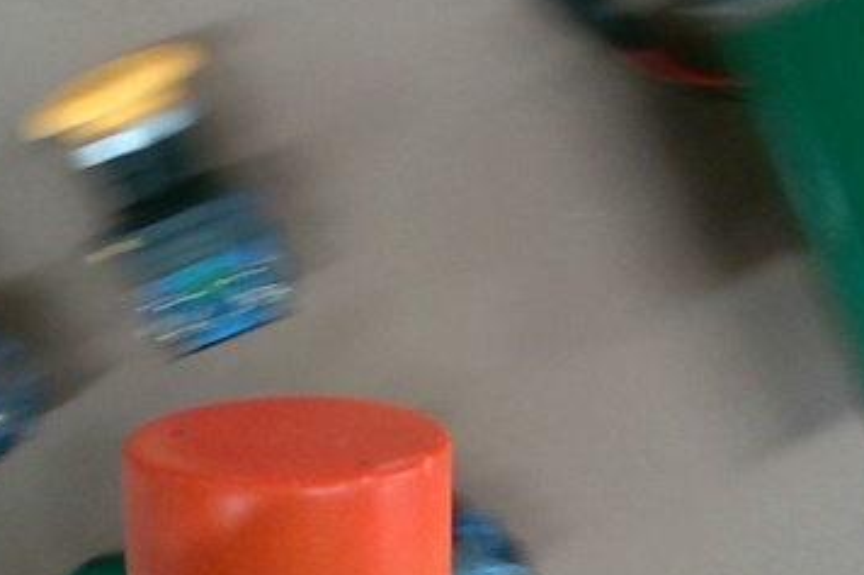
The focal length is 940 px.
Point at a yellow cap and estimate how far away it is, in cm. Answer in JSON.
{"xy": [141, 86], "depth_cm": 23.2}
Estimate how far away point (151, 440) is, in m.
0.130
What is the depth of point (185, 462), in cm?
12.1
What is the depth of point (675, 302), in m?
0.306
